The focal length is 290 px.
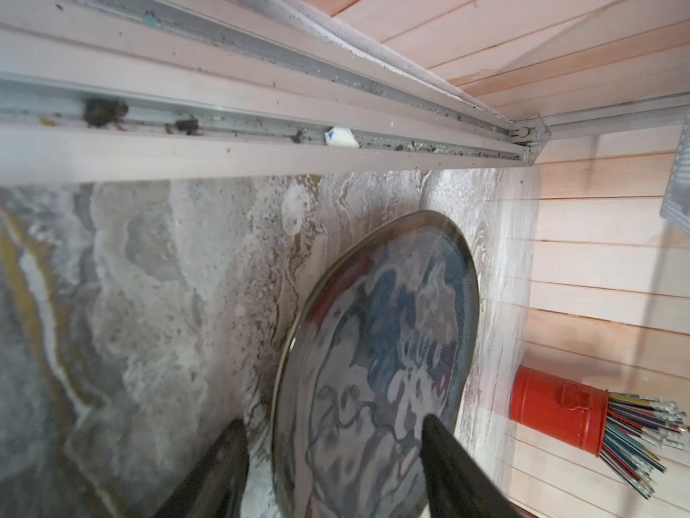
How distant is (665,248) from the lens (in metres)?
0.440

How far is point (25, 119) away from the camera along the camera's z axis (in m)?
0.061

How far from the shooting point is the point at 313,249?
111 mm

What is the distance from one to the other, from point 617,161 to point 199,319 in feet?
1.961

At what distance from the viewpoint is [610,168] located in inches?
18.01

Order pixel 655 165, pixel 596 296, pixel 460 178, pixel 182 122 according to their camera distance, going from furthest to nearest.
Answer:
pixel 596 296
pixel 655 165
pixel 460 178
pixel 182 122

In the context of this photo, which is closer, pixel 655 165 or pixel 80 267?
pixel 80 267

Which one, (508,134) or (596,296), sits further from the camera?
(596,296)

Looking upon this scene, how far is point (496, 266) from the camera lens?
1.081ft

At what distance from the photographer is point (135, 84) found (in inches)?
2.96

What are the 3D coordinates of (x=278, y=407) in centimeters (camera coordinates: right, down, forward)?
(-2.1, 4.5, 9.1)

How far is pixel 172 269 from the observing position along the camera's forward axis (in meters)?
0.075

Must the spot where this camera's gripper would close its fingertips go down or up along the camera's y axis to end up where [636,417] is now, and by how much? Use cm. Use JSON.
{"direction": "down", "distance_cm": 14.6}

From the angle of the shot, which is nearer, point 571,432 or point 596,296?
point 571,432

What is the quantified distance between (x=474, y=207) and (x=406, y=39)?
0.424 feet

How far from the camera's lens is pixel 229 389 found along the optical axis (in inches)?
3.57

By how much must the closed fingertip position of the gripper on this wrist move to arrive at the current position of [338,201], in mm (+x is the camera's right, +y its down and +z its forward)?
(2, -75, 27)

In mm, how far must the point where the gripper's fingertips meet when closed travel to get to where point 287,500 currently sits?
29

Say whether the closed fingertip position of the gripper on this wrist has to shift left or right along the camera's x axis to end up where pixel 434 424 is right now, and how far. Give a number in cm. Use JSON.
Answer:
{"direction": "right", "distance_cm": 3.1}

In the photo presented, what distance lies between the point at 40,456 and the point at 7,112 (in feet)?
0.226

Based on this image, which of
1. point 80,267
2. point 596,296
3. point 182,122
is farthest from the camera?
point 596,296

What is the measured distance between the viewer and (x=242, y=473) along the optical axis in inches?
3.22

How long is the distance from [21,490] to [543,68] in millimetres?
378

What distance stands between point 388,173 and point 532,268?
47.4 cm

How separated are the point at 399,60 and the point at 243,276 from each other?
20.5cm

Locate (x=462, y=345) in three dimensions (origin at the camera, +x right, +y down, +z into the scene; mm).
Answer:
(87, 61, 217)

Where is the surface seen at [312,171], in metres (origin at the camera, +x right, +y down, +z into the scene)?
(-0.013, -0.030, 0.108)
